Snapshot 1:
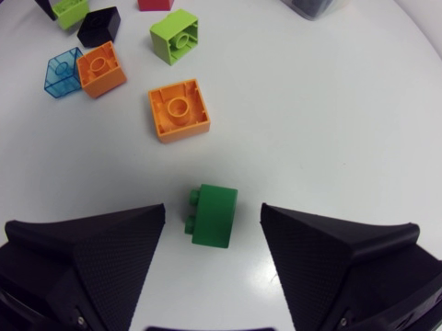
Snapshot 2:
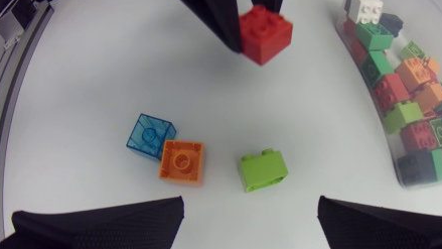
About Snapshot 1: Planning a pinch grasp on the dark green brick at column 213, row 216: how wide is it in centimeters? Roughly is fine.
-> 2 cm
